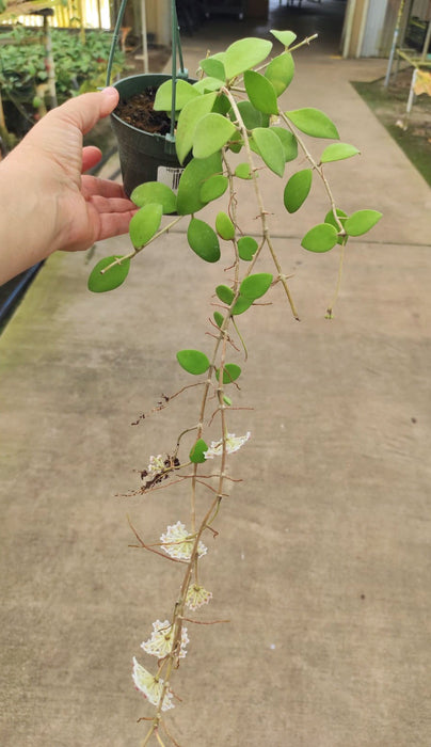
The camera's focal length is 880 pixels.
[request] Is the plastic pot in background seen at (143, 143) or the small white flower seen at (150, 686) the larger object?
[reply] the plastic pot in background
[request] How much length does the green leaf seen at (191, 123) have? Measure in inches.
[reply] roughly 2.2 inches
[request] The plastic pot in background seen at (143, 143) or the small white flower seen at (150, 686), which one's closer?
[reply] the small white flower
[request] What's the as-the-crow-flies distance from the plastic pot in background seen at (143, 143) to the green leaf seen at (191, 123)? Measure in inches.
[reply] roughly 7.9 inches
